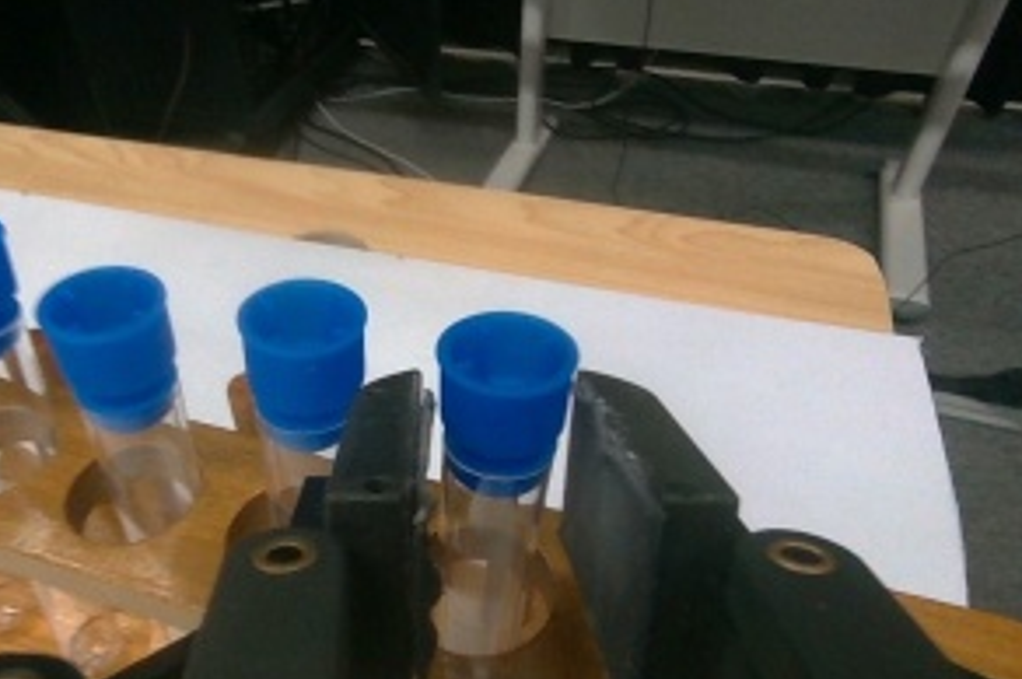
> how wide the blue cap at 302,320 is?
about 1.4 centimetres
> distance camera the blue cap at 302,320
about 9.9 centimetres
